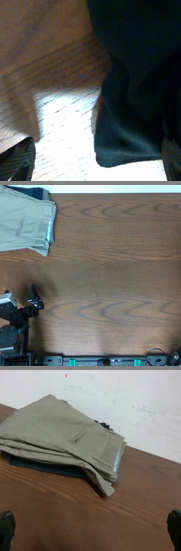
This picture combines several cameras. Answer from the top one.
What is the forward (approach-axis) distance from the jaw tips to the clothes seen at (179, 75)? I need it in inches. 0.5 inches
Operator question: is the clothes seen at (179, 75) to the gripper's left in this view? No
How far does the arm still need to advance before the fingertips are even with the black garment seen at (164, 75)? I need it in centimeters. 1.1 centimeters
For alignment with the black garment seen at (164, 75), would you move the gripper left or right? Right
